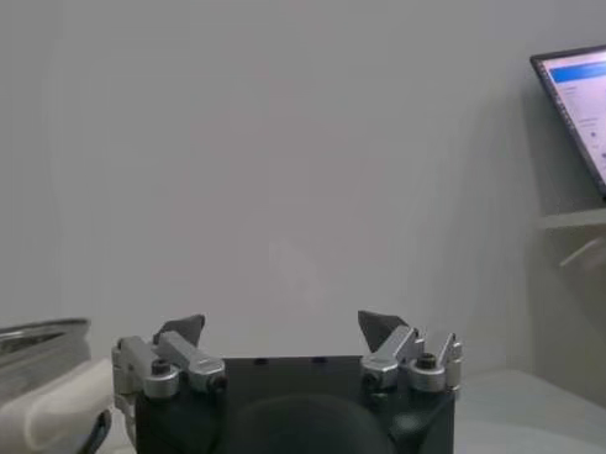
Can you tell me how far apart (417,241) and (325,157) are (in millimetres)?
196

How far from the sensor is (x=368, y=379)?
151 mm

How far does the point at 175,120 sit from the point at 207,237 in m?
0.190

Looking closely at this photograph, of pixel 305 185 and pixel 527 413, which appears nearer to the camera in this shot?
pixel 527 413

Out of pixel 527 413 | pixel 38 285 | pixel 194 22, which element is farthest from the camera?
pixel 194 22

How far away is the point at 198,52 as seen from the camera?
63.5 cm

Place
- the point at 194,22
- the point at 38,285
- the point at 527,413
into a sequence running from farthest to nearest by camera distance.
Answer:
the point at 194,22
the point at 38,285
the point at 527,413

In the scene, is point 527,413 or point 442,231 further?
point 442,231

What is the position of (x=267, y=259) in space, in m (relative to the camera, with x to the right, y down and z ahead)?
(-0.056, 0.050, 0.621)

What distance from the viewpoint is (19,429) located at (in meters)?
0.177

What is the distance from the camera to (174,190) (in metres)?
0.612

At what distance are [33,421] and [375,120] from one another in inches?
23.55

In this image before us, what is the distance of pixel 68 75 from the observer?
60.7cm

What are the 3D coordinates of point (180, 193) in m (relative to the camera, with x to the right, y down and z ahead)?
(-0.188, -0.052, 0.613)

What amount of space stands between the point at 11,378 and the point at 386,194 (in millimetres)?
552

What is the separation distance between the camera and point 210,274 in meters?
0.608

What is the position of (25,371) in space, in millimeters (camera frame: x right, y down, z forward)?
(-148, 77, 203)

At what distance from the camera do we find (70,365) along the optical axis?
242mm

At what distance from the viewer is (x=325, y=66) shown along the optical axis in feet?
2.158

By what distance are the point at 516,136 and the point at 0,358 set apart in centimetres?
73.1

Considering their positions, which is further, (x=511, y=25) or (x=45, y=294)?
(x=511, y=25)

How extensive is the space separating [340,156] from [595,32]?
483mm

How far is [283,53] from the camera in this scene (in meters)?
0.651
